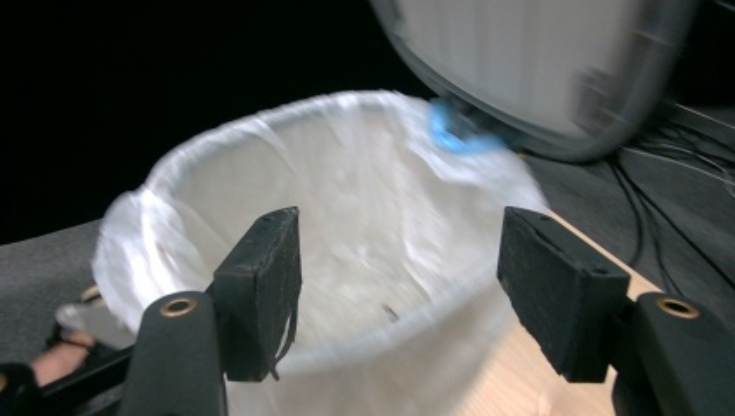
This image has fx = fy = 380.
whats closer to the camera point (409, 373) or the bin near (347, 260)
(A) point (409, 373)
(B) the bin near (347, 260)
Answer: (A)
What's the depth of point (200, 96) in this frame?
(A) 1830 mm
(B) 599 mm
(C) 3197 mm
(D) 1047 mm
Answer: (D)
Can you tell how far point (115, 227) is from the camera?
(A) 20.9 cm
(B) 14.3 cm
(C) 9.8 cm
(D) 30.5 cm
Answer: (A)
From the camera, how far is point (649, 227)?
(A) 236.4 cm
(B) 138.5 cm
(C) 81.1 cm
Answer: (B)
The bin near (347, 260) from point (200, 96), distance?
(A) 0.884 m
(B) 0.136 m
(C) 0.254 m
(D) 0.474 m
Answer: (A)
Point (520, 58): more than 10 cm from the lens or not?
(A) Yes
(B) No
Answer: (A)
